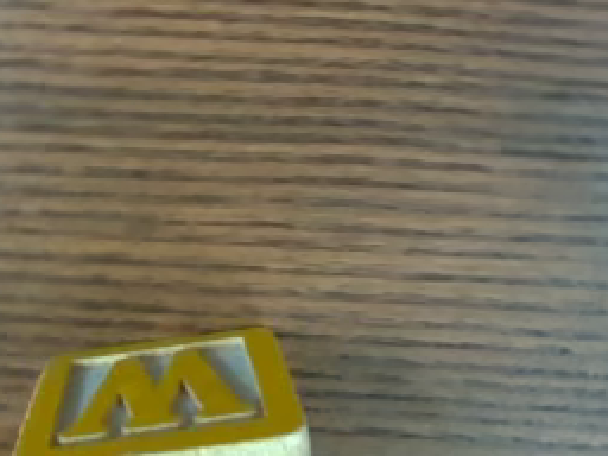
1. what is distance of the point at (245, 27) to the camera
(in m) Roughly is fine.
0.09 meters
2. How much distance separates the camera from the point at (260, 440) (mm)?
75 millimeters
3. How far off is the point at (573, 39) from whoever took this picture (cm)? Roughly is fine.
10 centimeters
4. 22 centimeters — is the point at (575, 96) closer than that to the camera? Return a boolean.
true
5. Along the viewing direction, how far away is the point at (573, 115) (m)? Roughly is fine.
0.10 meters
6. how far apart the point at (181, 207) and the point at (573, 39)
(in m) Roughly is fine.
0.05 meters
